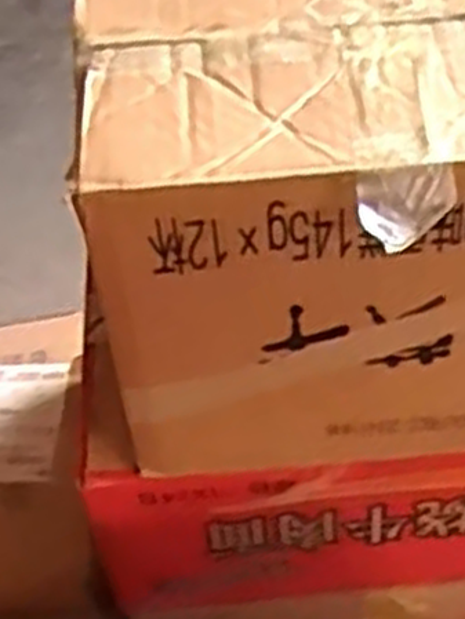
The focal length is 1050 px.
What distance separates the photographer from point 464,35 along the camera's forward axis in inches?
20.50

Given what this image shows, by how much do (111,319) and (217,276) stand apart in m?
0.06

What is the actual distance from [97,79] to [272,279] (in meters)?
0.13

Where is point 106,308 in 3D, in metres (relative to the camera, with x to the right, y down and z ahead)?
(-0.061, 0.000, 0.513)

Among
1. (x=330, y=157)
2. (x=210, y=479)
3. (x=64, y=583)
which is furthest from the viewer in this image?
(x=64, y=583)

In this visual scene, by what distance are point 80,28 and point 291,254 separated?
176 mm

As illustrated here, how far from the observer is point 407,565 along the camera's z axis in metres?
0.67

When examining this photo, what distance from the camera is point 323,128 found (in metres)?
0.48

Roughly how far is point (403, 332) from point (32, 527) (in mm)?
425

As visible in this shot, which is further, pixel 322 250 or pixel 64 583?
pixel 64 583

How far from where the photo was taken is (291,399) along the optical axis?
1.796 feet

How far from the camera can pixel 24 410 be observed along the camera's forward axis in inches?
35.77

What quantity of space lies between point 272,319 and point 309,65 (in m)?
0.12

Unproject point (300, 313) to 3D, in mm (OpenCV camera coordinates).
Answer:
(33, 2, 509)

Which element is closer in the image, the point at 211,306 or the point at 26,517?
the point at 211,306

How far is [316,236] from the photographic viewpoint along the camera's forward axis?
0.48 meters

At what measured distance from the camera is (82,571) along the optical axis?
31.67 inches

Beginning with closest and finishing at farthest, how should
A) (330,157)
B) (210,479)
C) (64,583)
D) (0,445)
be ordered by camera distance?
(330,157), (210,479), (64,583), (0,445)

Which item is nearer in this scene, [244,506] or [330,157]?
[330,157]

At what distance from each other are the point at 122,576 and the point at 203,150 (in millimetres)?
312

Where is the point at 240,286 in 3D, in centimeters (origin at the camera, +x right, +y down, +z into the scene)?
(0.4, -1.1, 49.6)

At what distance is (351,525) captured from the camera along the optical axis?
63.2 centimetres

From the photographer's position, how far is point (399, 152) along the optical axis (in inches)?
18.12
